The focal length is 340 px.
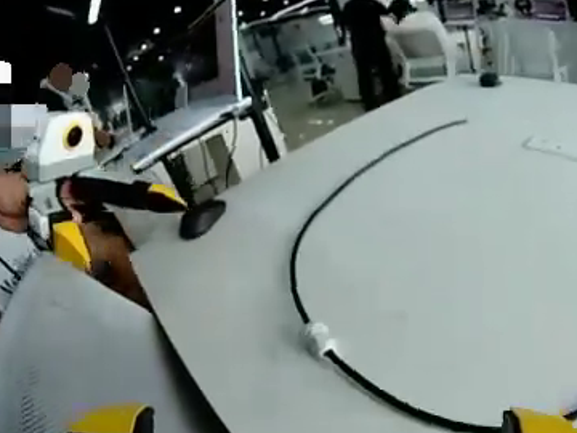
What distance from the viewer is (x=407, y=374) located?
218 mm

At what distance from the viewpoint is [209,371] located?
11.24 inches

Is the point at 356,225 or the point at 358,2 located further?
the point at 358,2

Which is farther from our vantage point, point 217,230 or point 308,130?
point 308,130

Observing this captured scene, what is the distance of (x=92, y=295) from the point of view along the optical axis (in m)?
0.350

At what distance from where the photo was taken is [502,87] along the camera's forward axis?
0.786 m

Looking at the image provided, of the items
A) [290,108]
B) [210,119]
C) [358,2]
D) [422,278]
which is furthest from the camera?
[290,108]

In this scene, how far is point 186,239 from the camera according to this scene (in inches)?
21.37

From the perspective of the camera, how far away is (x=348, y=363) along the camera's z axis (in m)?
0.247

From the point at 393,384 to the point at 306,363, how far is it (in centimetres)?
7.6

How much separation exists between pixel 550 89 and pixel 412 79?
2.098 metres

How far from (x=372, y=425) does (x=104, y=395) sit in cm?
22.2

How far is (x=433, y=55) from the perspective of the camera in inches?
92.35

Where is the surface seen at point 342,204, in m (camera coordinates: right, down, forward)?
(0.075, -0.017, 0.471)

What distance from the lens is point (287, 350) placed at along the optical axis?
11.00 inches

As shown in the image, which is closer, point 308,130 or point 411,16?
point 411,16

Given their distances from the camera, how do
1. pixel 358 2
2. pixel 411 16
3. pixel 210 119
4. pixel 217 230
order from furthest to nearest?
pixel 358 2 > pixel 411 16 > pixel 210 119 > pixel 217 230

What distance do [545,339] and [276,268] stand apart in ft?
0.952

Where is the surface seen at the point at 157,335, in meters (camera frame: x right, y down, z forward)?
(-0.158, 0.138, 0.365)

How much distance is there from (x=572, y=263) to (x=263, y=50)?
18.087 feet

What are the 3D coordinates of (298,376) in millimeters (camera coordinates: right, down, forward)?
(7, 128, 252)

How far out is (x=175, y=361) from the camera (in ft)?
1.056

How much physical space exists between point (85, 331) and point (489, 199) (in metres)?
0.482
